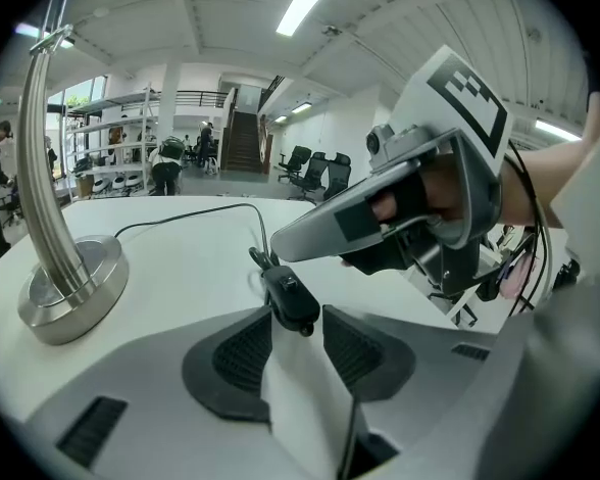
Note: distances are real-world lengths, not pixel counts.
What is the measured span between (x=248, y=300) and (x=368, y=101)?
374.8cm

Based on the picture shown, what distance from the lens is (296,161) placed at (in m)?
3.801

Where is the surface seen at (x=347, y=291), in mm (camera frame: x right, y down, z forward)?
(61, 67, 189)

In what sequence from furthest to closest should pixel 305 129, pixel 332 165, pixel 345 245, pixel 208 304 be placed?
pixel 305 129, pixel 332 165, pixel 208 304, pixel 345 245

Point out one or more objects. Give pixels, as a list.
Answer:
- inline switch (291, 298)

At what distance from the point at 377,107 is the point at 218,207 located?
3.414m

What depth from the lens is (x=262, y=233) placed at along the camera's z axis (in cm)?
26.8

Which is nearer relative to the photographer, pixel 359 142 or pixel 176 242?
pixel 176 242

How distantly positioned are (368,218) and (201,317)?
16.2cm

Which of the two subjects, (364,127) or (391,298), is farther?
(364,127)

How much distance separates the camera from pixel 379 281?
0.709 ft

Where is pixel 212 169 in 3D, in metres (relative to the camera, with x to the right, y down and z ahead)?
(-2.119, -1.712, 3.215)

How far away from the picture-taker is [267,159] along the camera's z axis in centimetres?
418.4

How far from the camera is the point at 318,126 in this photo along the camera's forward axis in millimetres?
3648

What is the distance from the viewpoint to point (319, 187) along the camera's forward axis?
3201mm

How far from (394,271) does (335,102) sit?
4.503 metres

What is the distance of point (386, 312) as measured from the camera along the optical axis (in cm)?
16.8

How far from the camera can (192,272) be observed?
0.159m
